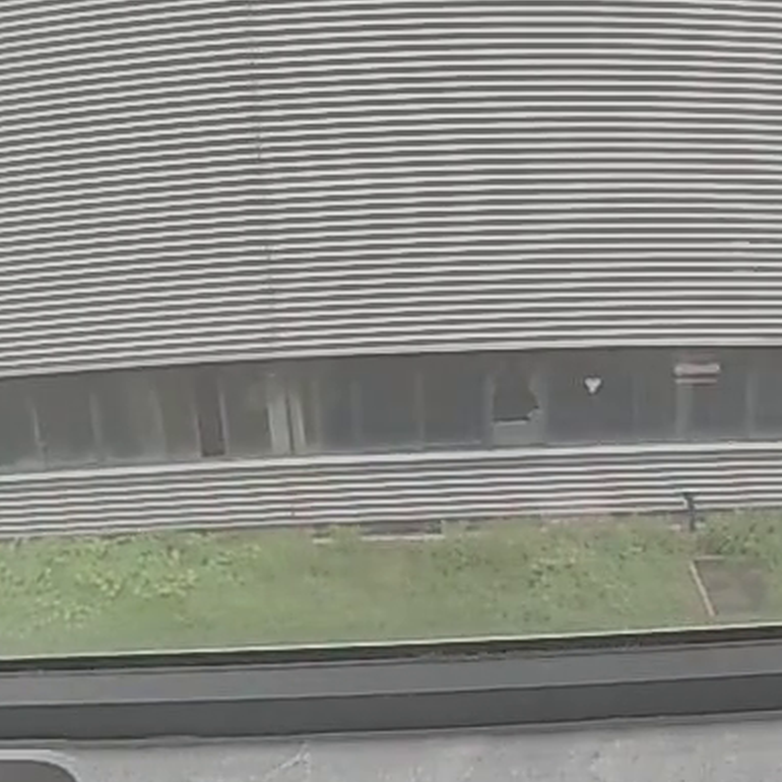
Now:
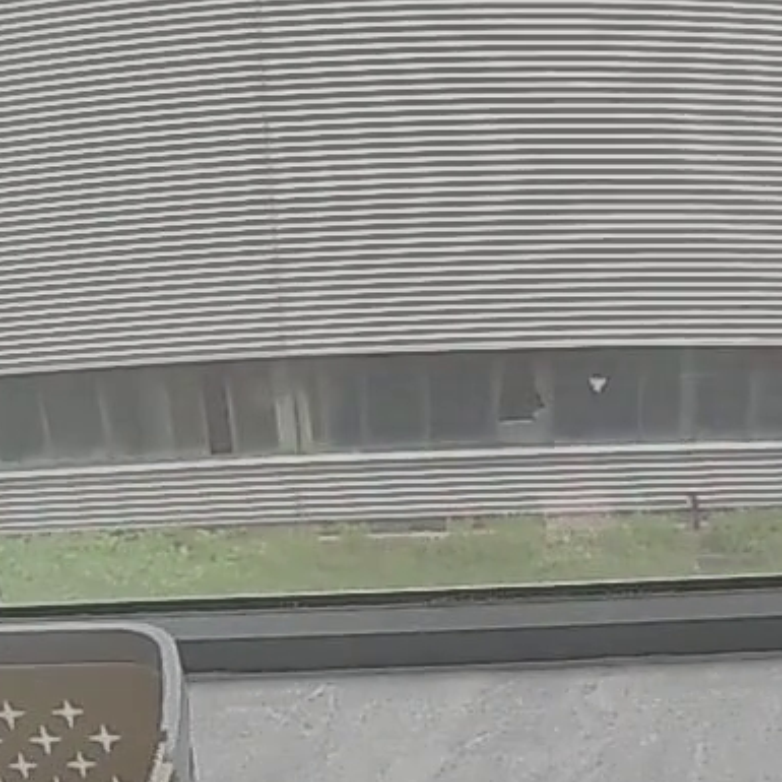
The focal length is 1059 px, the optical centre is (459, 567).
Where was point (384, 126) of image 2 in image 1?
[362, 135]
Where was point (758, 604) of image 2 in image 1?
[776, 657]
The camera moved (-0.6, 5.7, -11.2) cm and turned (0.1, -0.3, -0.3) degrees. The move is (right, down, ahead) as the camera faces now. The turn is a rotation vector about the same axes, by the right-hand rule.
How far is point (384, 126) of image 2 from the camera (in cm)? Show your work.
Match in image 1: (362, 135)
Lens distortion: too large to triangulate
Depth by eye ≈ 103.1 cm
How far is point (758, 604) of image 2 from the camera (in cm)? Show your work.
Match in image 1: (776, 657)
Lens distortion: small
With the camera's turn undone = (776, 657) rotated by (-0.1, 0.3, 0.3) degrees = (782, 661)
Disparity in y = 661 - 604 = 57 px
Pixels from centre = 661 - 567 = 94 px
Depth = (focal length × move down - pixels from centre × move ahead) / disparity = (1059 × 5.7 - 94 × (-11.2)) / 57 = (6036.3 - (-1052.8)) / 57 = 7089.1 / 57 = 124.4 cm
